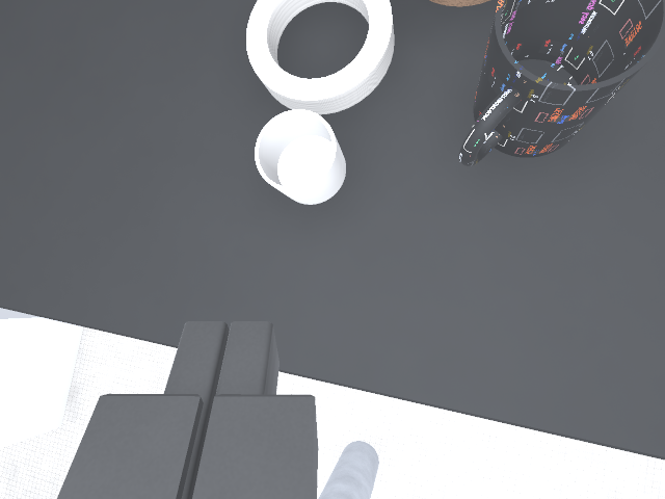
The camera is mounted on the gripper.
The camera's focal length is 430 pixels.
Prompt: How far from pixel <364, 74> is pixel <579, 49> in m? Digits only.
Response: 0.135

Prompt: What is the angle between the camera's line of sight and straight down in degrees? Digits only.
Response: 13

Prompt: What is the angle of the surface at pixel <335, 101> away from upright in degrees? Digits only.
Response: 1

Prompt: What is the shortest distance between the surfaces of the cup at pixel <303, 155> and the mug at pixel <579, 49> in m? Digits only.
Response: 0.075

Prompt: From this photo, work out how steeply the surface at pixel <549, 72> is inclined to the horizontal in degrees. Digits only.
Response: 0

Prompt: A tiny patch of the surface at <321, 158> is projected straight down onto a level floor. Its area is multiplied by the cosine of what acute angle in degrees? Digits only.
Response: 0

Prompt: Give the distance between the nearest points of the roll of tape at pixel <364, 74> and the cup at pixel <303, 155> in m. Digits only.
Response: 0.017

